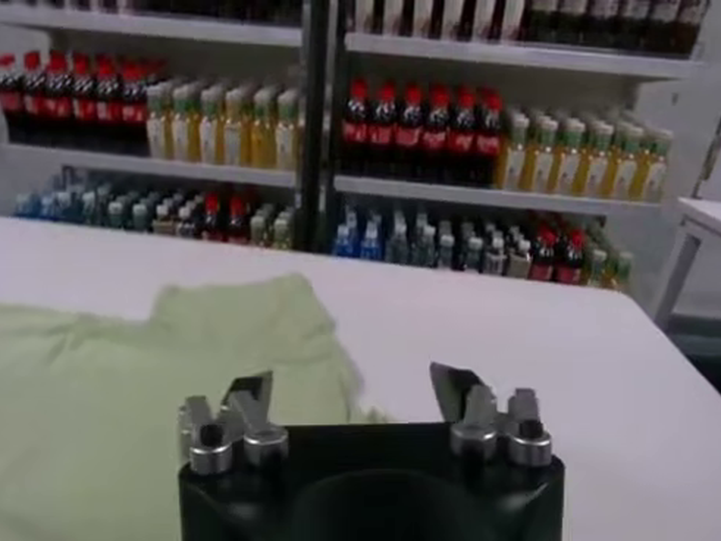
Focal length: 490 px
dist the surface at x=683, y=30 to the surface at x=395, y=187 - 0.8 metres.
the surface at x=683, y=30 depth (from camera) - 1.2 metres.
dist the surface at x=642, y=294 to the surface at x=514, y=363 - 1.2 metres.
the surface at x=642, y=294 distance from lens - 1.4 metres.
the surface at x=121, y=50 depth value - 1.5 metres.
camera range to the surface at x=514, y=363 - 0.5 metres.
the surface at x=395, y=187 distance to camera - 1.3 metres.
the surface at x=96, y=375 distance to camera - 0.4 metres.
